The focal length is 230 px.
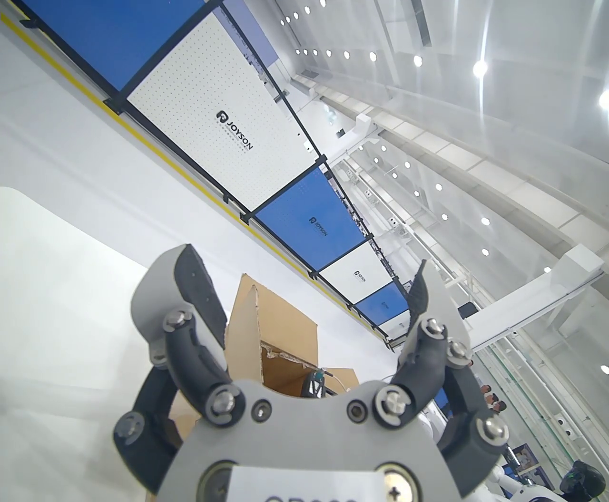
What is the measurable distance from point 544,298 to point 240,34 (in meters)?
6.660

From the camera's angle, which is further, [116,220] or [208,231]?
[208,231]

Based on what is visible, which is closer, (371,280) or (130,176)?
(130,176)

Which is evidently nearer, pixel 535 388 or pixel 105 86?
pixel 105 86

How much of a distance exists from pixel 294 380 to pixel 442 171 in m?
6.489

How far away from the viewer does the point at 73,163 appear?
119.9 centimetres

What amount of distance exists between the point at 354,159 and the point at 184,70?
17.655 feet

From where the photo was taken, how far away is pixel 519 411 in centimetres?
522.5

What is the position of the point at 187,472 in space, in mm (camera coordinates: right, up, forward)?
(-29, -52, 50)

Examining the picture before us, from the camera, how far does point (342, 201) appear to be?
2.893 m

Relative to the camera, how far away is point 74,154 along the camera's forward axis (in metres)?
1.238

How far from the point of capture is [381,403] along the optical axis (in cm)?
5.7

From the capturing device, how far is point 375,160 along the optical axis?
6.561 m

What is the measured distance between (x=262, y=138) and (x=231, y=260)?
1.246m

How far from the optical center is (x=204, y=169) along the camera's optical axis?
231.2cm

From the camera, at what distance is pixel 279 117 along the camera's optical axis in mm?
2148

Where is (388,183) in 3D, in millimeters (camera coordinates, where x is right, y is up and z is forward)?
(2293, 1963, 6531)

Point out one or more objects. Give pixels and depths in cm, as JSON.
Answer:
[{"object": "box", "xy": [278, 332], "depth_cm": 51.4}]
